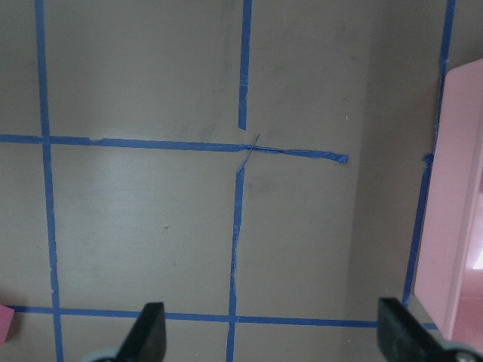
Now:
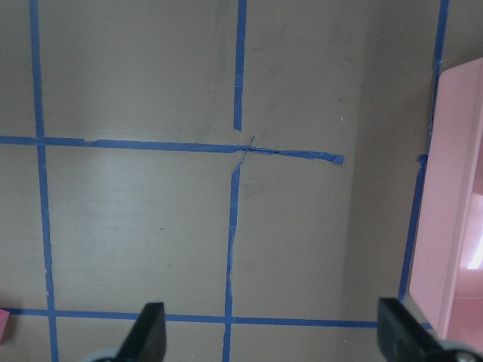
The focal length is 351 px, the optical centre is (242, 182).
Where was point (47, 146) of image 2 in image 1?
[52, 145]
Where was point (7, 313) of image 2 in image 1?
[13, 311]
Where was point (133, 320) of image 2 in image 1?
[135, 319]
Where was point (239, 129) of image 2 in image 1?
[244, 128]
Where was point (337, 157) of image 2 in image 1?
[342, 157]
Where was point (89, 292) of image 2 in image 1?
[94, 291]
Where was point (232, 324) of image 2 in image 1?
[236, 323]
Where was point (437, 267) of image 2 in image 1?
[442, 267]
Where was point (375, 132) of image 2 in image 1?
[380, 131]
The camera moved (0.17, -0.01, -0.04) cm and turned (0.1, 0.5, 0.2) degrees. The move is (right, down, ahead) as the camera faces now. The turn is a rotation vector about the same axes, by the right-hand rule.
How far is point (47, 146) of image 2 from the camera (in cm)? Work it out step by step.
Same point in image 1: (52, 145)
Lens distortion: small
Without the rotation = (52, 145) rotated by (-0.1, -0.5, -0.2) degrees = (48, 146)
Parallax in x = 48 − 47 = 1 px, too small to triangulate
Depth ≈ 43.2 cm
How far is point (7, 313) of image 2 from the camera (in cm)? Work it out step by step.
Same point in image 1: (13, 311)
Lens distortion: small
Without the rotation = (13, 311) rotated by (-0.1, -0.5, -0.2) degrees = (9, 313)
Parallax in x = 9 − 7 = 2 px, too small to triangulate
Depth ≈ 47.6 cm
